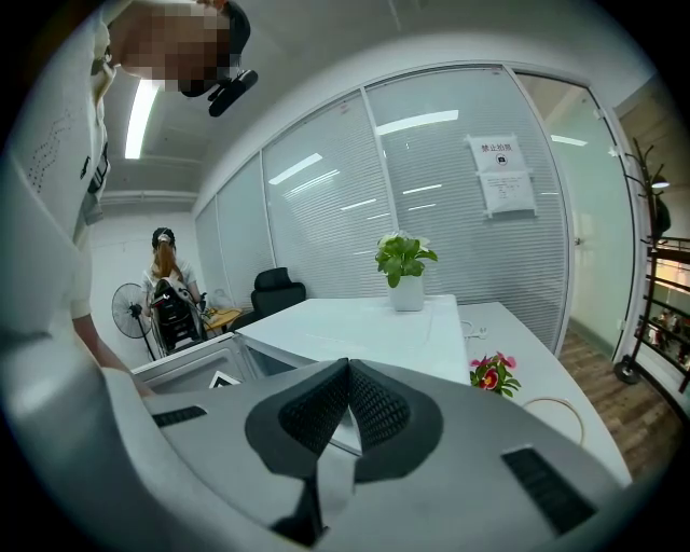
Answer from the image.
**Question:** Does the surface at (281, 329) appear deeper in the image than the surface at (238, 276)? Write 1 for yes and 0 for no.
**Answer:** 0

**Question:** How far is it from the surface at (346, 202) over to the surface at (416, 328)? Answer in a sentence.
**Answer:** My estimate is 1.052 m.

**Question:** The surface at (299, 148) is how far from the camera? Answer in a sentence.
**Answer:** The surface at (299, 148) sits about 1.164 m away.

